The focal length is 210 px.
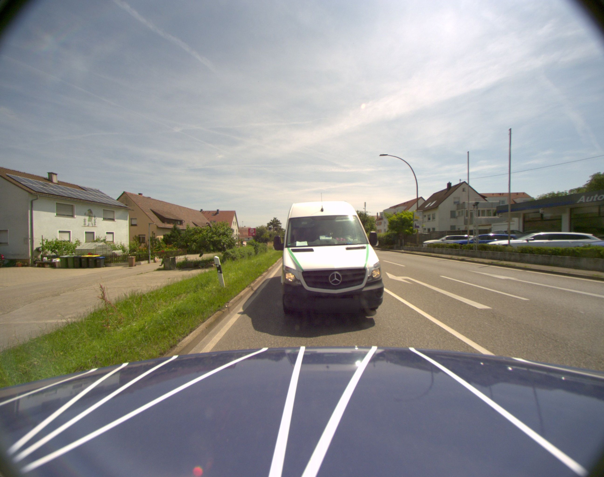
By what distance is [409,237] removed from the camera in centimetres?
2544

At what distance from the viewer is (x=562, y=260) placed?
8.70m

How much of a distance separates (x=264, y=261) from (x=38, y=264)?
22051mm

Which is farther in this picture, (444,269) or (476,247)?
(476,247)

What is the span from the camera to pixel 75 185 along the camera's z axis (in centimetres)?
2650

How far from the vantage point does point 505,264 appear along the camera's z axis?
34.8 ft

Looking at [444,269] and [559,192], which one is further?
[559,192]

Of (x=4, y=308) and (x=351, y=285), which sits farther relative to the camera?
(x=4, y=308)

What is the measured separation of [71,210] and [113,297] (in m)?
22.6

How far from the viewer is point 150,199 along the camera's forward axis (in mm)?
40167

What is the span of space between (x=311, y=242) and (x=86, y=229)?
3059cm

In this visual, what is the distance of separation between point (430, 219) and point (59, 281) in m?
53.5

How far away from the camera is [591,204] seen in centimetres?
1555

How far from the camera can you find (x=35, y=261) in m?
19.2

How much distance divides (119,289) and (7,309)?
3.11 metres

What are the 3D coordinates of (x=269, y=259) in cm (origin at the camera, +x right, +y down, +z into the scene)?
(-233, 129, 1457)

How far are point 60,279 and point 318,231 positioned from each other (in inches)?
737

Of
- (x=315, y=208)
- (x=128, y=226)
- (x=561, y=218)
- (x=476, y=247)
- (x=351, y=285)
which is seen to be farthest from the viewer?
(x=128, y=226)

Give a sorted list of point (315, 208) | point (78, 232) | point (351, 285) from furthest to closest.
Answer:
point (78, 232) → point (315, 208) → point (351, 285)

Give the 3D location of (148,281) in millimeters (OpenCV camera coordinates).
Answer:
(-8870, 2319, 12159)

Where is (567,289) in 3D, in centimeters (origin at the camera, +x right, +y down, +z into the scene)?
(758, 141, 609)

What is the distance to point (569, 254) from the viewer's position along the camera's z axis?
8.60m

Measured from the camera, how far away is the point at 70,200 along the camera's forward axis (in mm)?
21816
